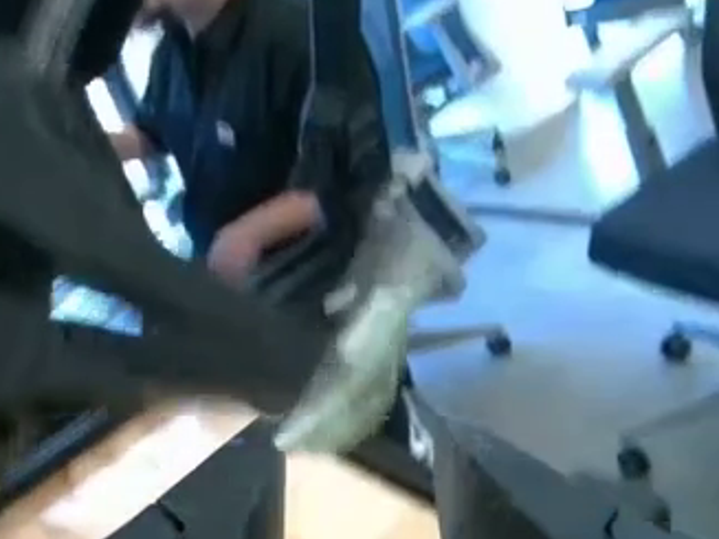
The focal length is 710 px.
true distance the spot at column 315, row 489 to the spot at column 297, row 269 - 31.7 centimetres
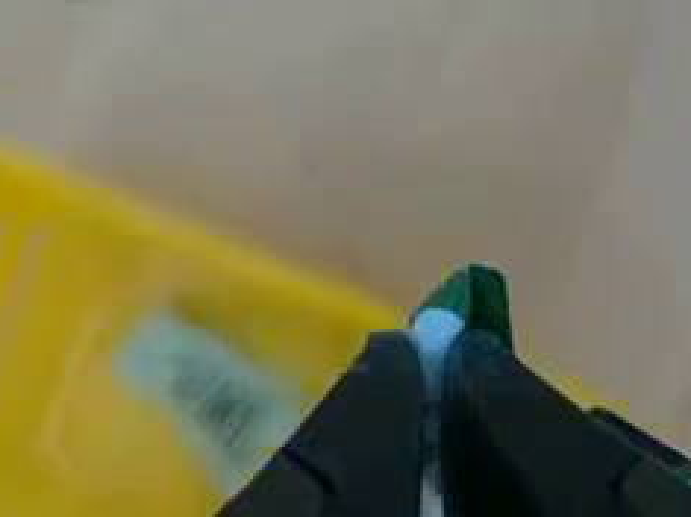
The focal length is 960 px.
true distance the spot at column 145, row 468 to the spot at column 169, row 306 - 4.4 centimetres
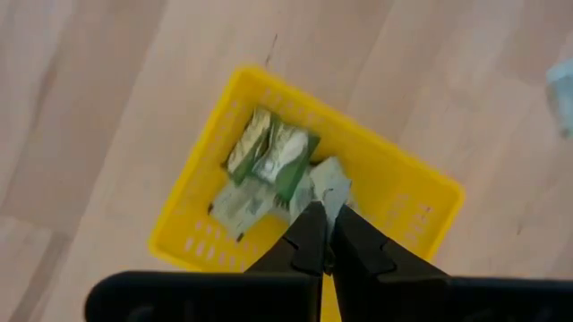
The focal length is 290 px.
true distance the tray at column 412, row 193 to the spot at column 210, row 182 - 13.9 centimetres
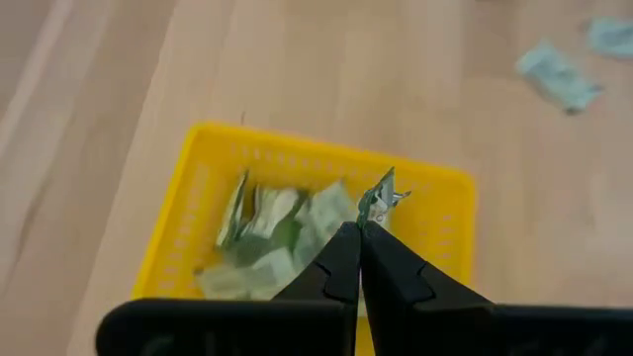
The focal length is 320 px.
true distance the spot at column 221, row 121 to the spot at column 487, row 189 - 19.6 centimetres
